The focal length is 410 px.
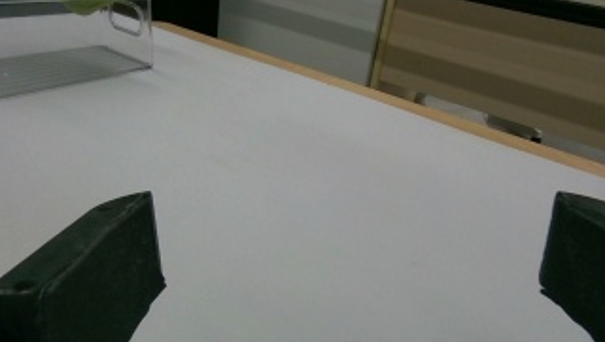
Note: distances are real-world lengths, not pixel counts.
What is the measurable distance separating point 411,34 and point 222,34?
85.7 cm

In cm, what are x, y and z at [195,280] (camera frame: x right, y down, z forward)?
(-5.1, 5.3, 19.8)

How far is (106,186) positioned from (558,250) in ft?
0.801

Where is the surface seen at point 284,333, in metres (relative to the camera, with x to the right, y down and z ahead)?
(-0.008, 0.071, 0.178)

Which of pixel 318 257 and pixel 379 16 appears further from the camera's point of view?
pixel 379 16

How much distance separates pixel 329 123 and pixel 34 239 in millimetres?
245

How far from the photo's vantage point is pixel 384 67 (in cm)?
152.7

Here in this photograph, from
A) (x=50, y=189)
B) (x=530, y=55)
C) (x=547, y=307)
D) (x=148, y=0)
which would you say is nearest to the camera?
(x=547, y=307)

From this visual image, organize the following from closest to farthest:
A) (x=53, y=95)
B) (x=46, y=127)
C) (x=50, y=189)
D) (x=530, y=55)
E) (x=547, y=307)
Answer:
1. (x=547, y=307)
2. (x=50, y=189)
3. (x=46, y=127)
4. (x=53, y=95)
5. (x=530, y=55)

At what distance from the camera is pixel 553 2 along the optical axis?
0.909 meters

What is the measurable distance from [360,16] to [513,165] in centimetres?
124.7

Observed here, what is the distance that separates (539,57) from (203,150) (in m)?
1.260

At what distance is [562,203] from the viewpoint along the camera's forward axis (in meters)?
0.084

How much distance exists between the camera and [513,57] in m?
1.272

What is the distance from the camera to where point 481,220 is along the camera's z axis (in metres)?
0.272

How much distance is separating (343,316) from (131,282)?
128 millimetres

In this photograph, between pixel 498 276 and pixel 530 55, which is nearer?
pixel 498 276

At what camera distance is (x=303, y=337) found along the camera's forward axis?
0.178 m

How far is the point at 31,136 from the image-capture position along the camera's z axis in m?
0.294

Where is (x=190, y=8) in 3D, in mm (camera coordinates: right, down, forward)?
(-418, -606, 1554)

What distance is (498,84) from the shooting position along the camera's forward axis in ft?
4.353

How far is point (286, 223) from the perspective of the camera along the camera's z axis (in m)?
0.245

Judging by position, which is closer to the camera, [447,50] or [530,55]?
[530,55]
